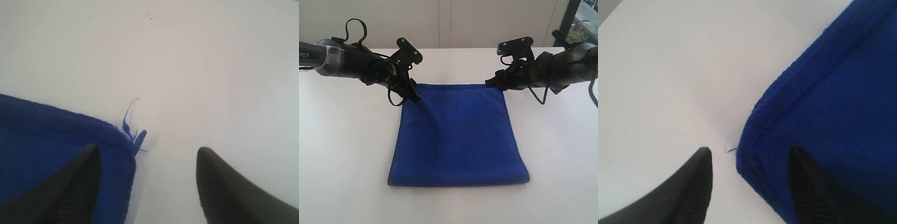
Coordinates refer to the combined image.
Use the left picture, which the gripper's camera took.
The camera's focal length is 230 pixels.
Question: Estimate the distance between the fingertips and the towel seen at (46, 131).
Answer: about 9.2 cm

